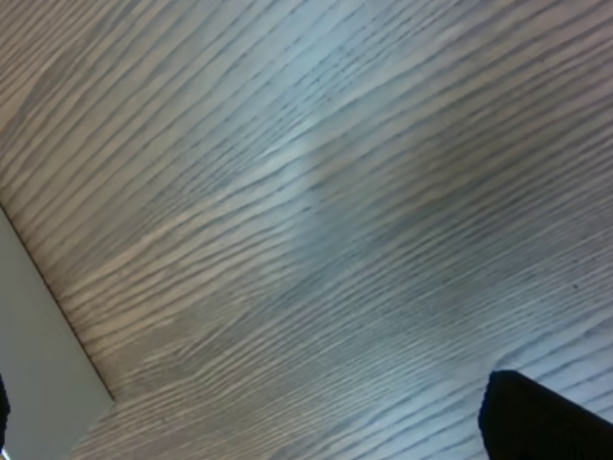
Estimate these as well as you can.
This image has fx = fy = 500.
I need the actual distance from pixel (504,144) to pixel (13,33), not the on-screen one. around 0.289 m
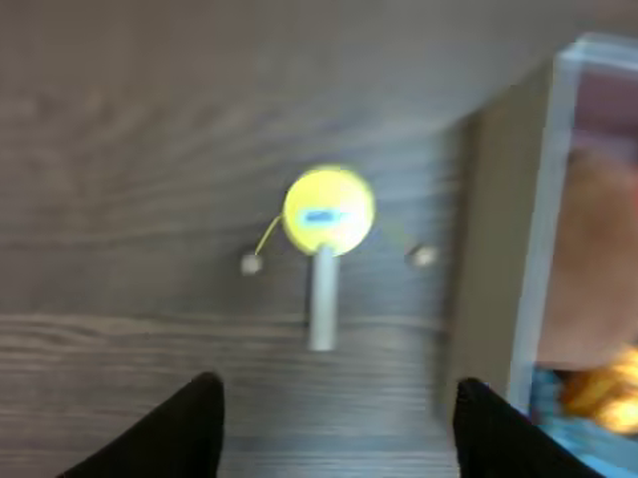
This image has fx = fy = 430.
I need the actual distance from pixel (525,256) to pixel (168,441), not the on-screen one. around 0.149 m
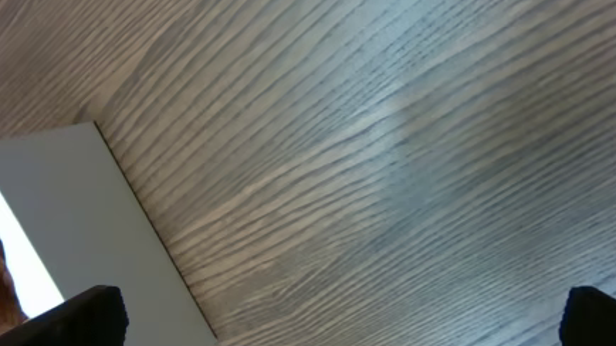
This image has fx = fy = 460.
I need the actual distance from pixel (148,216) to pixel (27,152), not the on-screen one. around 0.093 m
